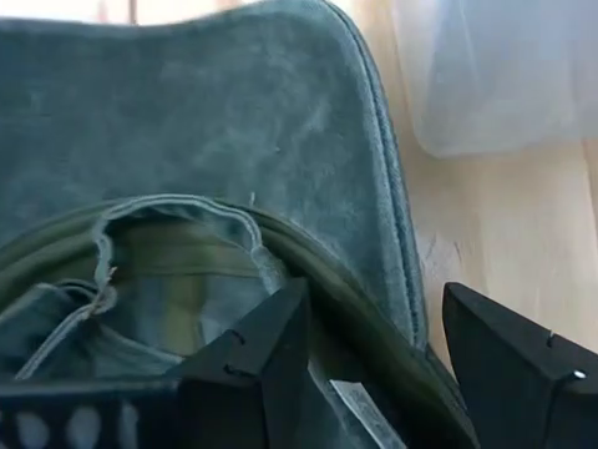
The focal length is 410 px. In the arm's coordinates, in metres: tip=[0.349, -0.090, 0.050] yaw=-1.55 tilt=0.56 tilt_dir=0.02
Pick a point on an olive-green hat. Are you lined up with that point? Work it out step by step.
Olive-green hat: at (193, 139)
Where the gripper would land: (382, 298)
Gap right in the image ≈ -0.065 m
Gap up in the image ≈ 0.058 m
Image right, in the arm's axes = (cos(yaw), sin(yaw)) = (cos(-1.55), sin(-1.55)) = (0.021, -1.000)
Image up, in the arm's axes = (-sin(yaw), cos(yaw)) = (1.000, 0.021)
Move = gap right * image right + gap up * image up = -0.065 * (0.021, -1.000) + 0.058 * (1.000, 0.021) = (0.057, 0.066) m
Target = tip + move = (0.349, -0.090) + (0.057, 0.066) = (0.406, -0.024) m
Distance to move = sqrt(0.057^2 + 0.066^2) = 0.087 m
Lined up (within 0.02 m)? 0.087 >= 0.02, so no
